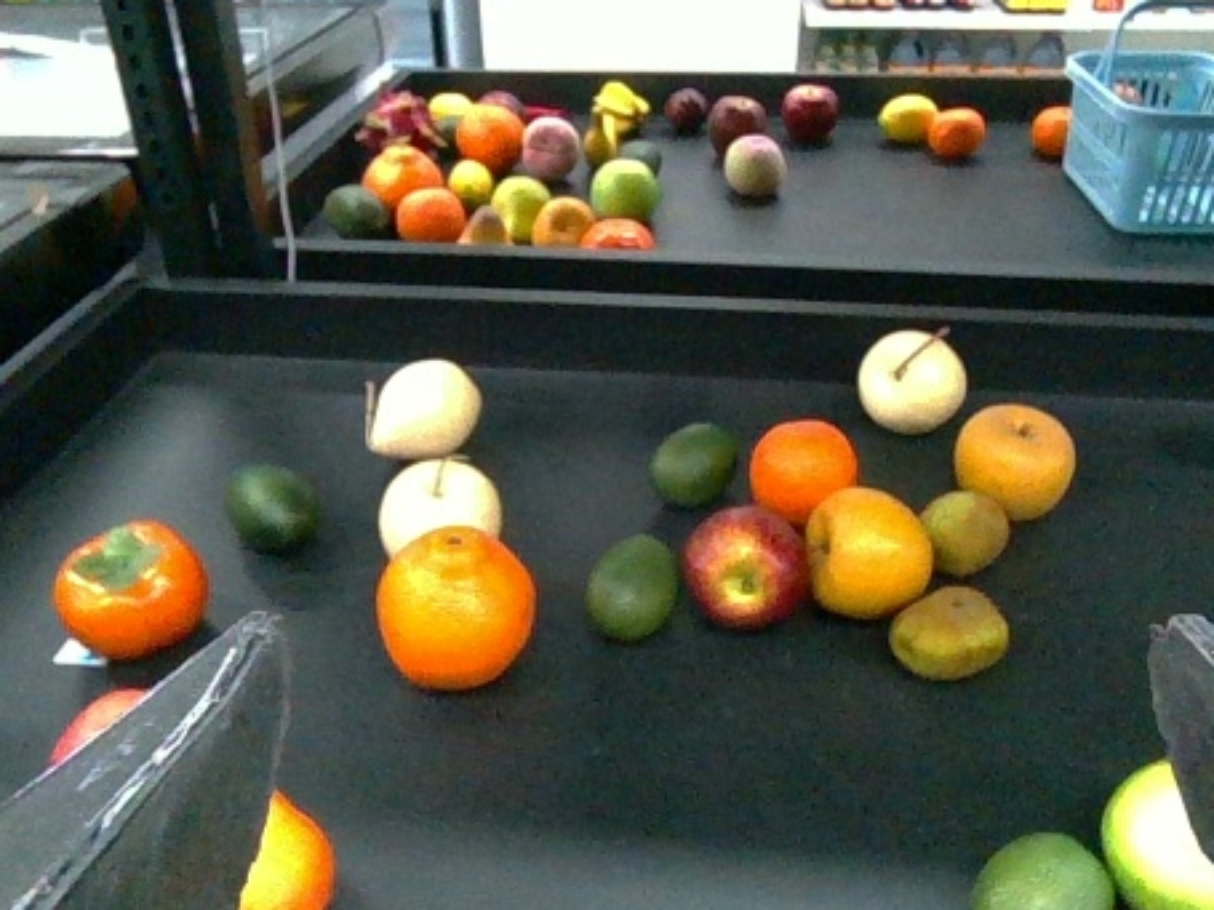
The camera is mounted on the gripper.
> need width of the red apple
81 mm.
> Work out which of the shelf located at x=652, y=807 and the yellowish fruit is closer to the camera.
The shelf.
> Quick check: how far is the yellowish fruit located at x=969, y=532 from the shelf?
307 mm.
